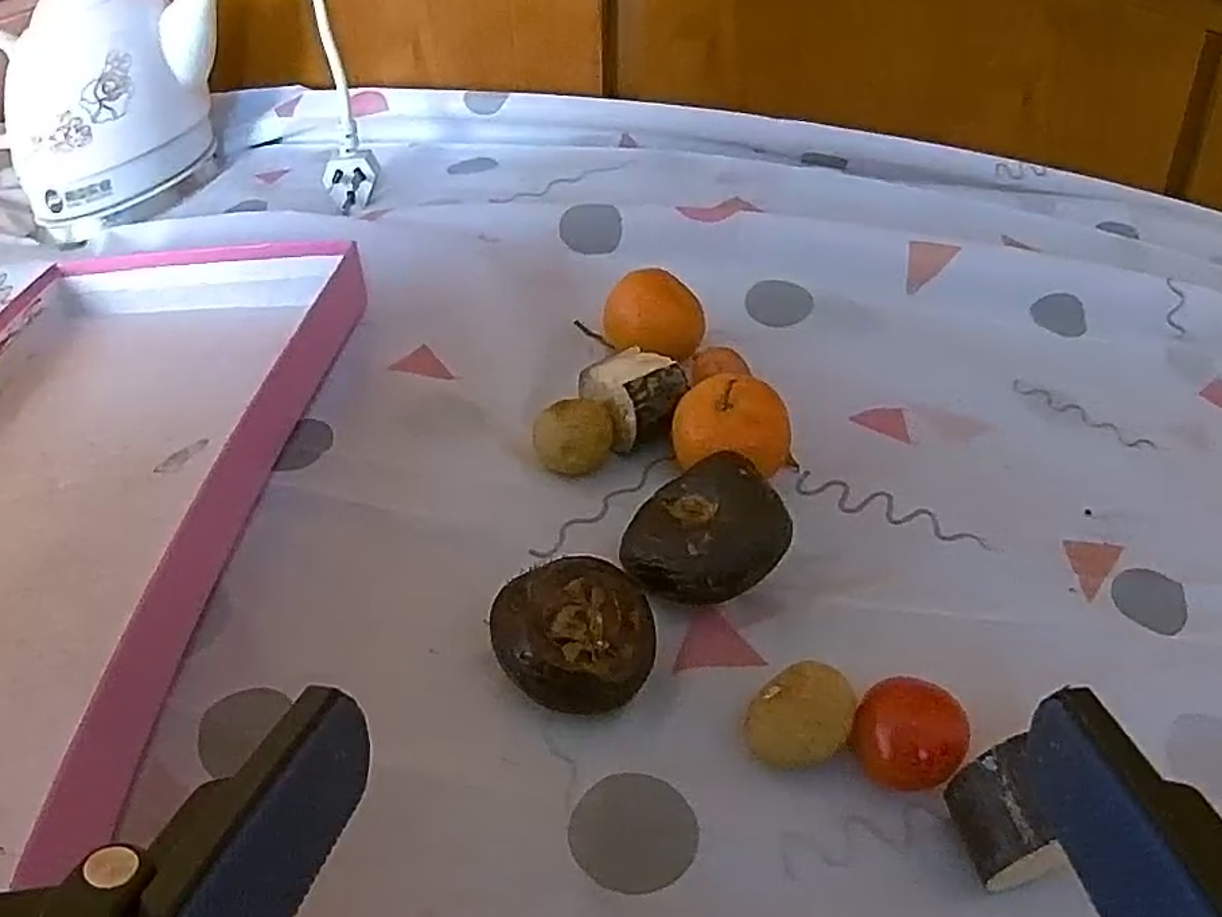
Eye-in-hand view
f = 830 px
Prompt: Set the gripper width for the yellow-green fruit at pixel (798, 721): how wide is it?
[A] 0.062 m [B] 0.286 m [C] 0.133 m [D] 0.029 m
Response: D

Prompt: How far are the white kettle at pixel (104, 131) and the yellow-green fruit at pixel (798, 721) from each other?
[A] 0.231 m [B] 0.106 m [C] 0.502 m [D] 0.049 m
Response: C

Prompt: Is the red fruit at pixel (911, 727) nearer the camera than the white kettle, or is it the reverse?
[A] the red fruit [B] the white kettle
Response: A

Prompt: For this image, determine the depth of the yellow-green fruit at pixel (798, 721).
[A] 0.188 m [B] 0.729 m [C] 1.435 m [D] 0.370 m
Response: A

